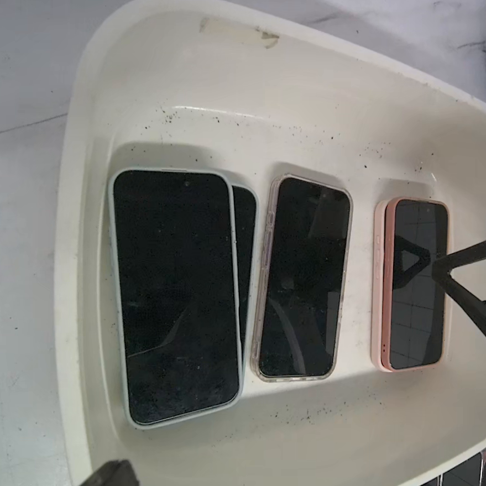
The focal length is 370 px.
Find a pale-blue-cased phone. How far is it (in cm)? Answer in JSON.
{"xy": [178, 296], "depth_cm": 23.6}
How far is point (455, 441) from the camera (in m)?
0.326
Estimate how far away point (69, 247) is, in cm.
15.6
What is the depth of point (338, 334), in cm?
31.6
